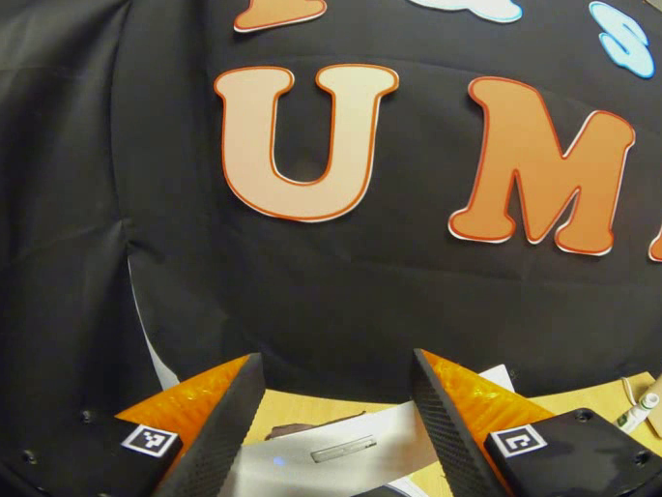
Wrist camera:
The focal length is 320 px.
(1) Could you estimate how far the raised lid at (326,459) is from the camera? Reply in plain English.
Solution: It's about 11.2 centimetres away.
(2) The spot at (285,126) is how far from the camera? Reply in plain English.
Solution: Looks like 49.8 centimetres.
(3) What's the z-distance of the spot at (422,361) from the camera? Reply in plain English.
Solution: That's 13.7 centimetres.
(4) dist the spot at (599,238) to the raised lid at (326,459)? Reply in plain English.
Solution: roughly 63.0 centimetres
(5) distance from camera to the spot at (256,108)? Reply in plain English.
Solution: Somewhere near 49.6 centimetres.
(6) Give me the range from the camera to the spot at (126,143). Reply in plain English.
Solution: It's roughly 54.8 centimetres from the lens.
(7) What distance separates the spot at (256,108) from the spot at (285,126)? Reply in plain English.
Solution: 7.1 centimetres or so.
